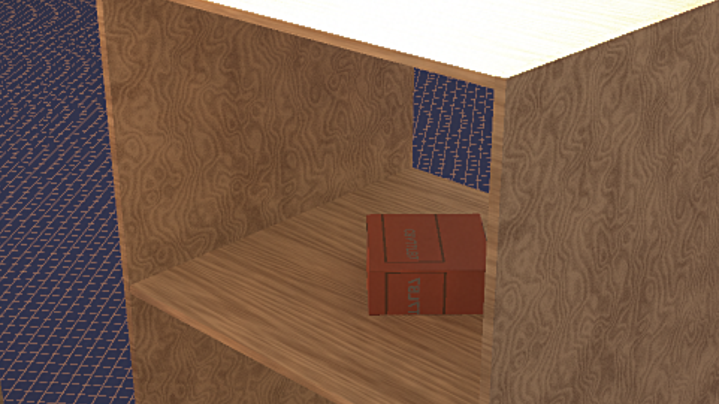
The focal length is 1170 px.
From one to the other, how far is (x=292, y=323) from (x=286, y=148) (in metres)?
0.152

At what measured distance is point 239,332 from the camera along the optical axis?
657mm

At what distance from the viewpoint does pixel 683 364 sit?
67.3 centimetres

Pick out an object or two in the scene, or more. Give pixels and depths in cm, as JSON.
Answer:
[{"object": "box", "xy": [425, 264], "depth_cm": 67.0}]

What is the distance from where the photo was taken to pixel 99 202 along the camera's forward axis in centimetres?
177.6

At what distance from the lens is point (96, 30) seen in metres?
2.654

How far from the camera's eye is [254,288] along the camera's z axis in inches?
27.77

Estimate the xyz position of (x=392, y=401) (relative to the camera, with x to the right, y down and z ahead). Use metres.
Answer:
(0.017, 0.101, 0.593)

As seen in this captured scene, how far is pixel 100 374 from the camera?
1.333m

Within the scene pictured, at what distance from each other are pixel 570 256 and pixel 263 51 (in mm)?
279

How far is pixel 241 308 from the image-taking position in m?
0.682

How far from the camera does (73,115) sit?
2133mm

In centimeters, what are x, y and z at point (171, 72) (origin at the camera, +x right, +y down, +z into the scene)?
(-11.0, -7.6, 68.7)
